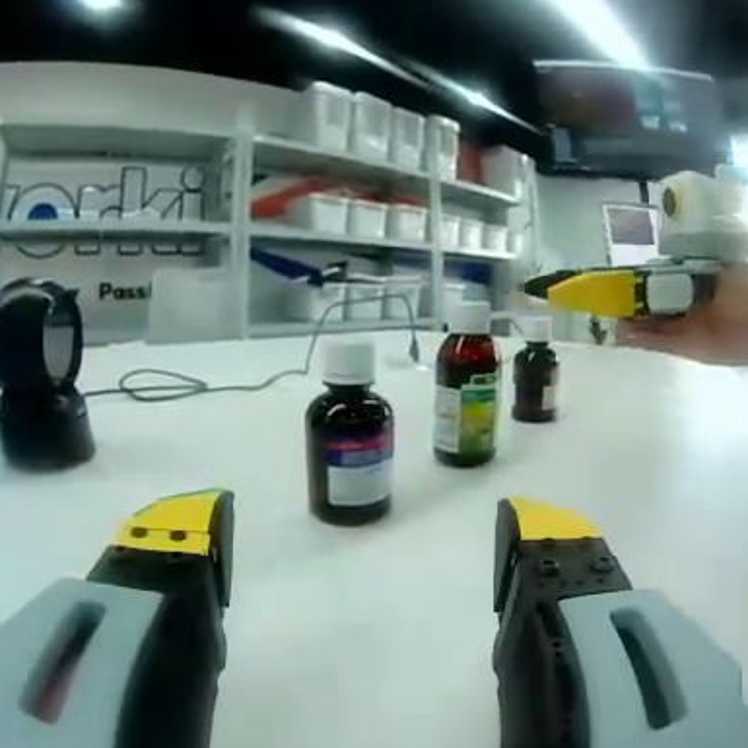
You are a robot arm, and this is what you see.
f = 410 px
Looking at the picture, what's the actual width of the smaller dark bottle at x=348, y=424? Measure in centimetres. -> 4.7 centimetres.
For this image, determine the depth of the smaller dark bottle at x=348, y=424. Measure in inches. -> 8.5 inches.
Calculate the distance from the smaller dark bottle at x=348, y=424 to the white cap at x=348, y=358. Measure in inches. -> 1.4 inches.
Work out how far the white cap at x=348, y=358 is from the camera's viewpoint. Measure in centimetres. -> 22.6 centimetres.
